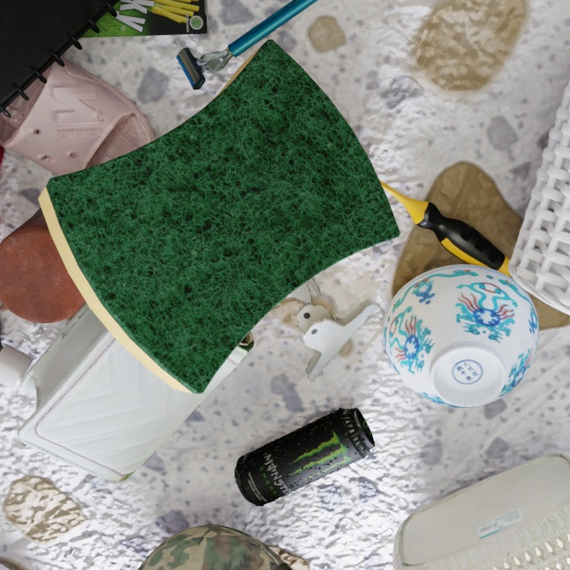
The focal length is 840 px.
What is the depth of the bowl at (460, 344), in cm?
76.5
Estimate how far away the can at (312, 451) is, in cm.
83.0
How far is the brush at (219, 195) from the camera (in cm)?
69.2
